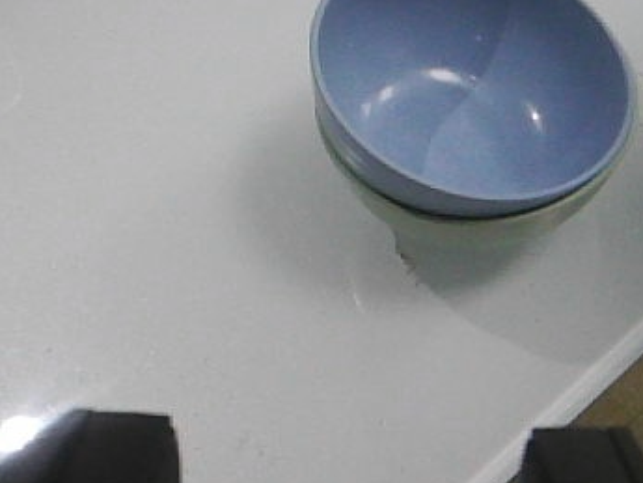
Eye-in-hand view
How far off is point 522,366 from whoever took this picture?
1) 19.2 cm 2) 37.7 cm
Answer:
2
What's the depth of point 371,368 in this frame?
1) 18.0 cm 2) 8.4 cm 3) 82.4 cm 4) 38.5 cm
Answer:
4
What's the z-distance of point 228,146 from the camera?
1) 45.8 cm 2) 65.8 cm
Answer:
1
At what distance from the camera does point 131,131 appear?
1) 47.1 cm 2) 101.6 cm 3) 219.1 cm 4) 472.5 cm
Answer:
1
